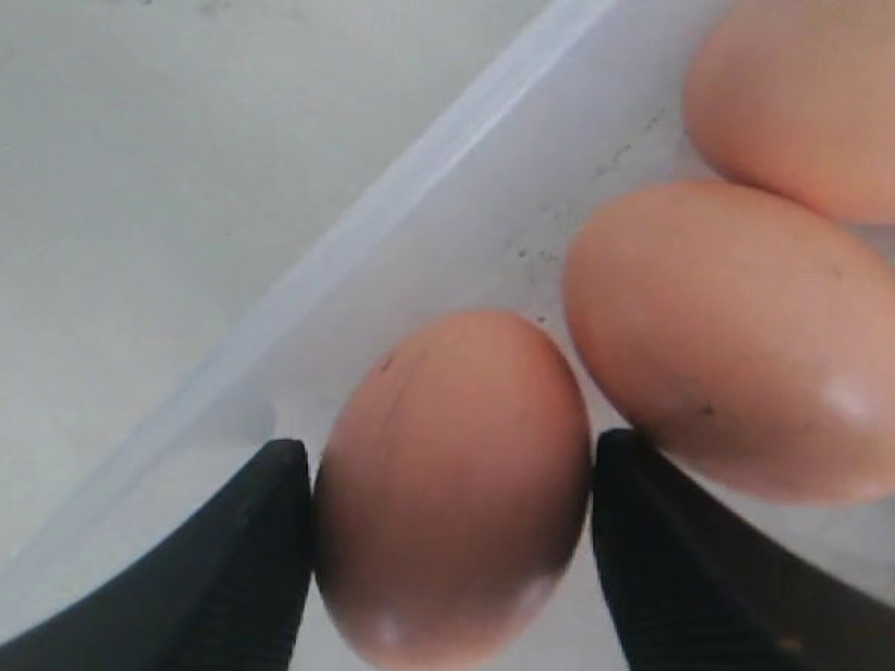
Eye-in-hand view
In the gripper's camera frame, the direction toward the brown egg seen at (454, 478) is up.
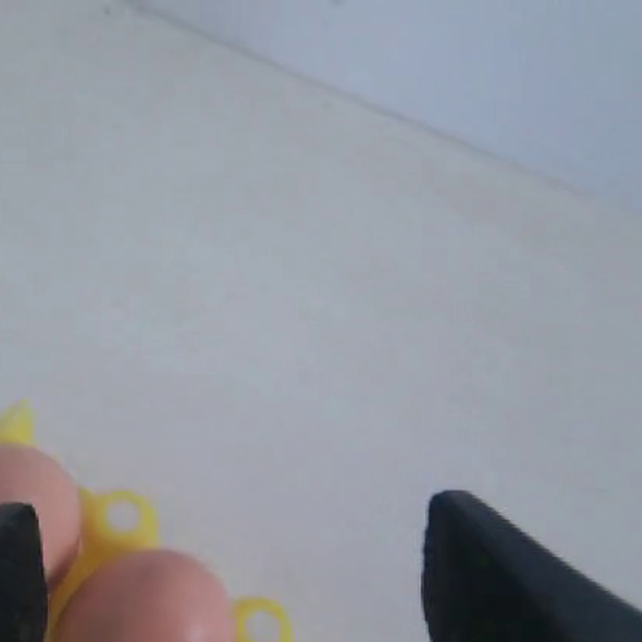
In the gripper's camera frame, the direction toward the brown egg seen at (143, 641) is down.
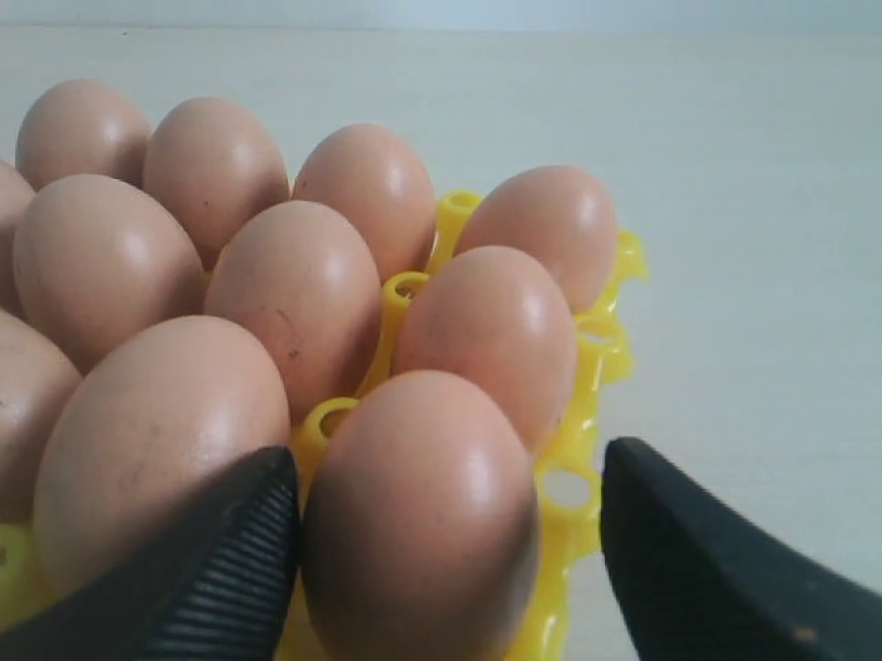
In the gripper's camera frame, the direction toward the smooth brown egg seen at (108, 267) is up.
